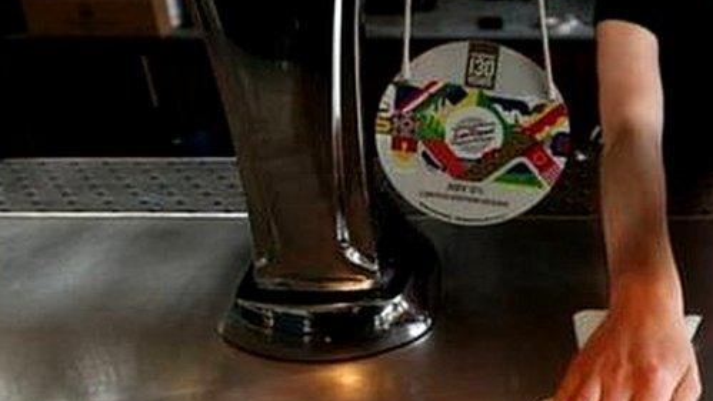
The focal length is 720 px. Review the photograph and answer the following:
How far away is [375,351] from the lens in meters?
0.64

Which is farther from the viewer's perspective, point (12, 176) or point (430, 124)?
point (12, 176)

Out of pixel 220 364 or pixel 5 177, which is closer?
pixel 220 364

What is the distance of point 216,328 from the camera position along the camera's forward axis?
697 millimetres

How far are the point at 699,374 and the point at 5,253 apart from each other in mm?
709

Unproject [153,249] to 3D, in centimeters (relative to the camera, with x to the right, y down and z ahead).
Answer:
(-21, 5, 81)

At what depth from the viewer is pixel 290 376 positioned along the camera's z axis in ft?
2.09

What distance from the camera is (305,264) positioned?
0.67 metres

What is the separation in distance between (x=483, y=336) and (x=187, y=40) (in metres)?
1.87

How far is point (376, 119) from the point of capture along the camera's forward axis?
0.63 metres

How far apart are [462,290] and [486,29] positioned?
4.83 feet

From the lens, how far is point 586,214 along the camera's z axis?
78 cm

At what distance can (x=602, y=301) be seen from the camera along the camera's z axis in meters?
0.66

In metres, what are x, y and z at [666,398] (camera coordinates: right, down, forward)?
(0.23, 0.15, 0.52)

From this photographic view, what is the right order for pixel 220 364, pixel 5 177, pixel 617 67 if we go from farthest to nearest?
pixel 5 177, pixel 617 67, pixel 220 364

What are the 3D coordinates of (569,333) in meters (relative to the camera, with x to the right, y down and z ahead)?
(0.19, 0.12, 0.63)

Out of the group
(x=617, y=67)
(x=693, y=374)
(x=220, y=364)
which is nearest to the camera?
(x=693, y=374)

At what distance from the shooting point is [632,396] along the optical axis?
52cm

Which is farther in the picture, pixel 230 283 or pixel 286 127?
pixel 230 283

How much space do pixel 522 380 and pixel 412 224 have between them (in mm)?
223

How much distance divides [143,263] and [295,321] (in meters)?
0.21

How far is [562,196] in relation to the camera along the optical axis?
0.82 m

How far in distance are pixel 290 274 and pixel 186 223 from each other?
0.22m
